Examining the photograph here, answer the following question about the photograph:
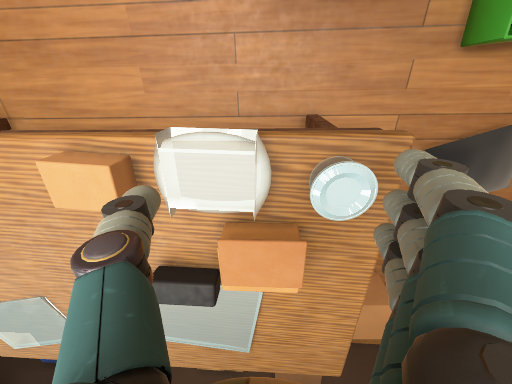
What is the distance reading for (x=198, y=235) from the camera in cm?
68.9

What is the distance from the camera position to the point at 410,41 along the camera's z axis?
1.03 m

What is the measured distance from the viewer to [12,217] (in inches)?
27.57

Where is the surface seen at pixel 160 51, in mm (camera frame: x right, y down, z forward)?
(-490, -720, 1105)

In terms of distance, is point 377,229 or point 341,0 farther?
point 341,0

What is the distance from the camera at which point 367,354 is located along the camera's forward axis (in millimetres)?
1911

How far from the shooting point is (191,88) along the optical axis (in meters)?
1.18

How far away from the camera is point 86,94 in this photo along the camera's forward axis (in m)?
1.22

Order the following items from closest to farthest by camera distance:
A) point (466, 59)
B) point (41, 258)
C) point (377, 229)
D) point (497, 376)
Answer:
point (497, 376), point (377, 229), point (41, 258), point (466, 59)

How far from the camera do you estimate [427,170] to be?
137 mm

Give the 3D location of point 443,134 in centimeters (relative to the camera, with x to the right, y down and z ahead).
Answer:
(105.0, -32.2, 120.7)

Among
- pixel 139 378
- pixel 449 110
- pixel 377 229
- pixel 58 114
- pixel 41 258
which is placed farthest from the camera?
pixel 58 114

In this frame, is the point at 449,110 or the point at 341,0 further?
the point at 449,110

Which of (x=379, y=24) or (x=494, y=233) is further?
(x=379, y=24)

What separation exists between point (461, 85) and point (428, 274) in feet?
5.03

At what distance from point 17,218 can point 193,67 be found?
0.96 metres

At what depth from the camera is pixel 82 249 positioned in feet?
0.40

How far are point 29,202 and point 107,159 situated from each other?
1.233 feet

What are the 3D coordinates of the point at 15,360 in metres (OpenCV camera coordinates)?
(-2.140, 1.500, 1.919)

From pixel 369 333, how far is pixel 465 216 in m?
1.95

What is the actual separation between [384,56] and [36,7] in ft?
5.64

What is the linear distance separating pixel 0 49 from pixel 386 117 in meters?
2.10

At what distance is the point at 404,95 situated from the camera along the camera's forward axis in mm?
1132
